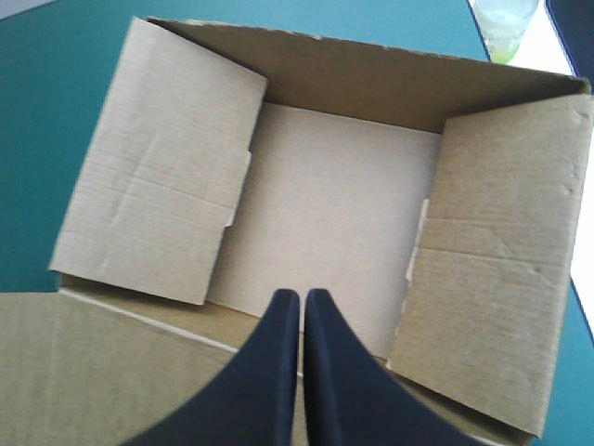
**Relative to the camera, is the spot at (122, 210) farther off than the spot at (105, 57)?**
No

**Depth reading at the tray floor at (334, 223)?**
The camera is 37 cm from the tray floor at (334, 223).

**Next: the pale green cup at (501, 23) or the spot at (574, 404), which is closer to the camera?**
The spot at (574, 404) is in front.

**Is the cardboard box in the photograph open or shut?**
Open

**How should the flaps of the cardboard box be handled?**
Fold each flap gently along its crease to avoid tearing or crushing the cardboard.

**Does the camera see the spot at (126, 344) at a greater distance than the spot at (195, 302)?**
No

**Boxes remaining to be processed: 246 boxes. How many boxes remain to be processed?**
There are 246 boxes remaining to be processed.

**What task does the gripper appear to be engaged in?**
Handling a cardboard box, possibly its flaps

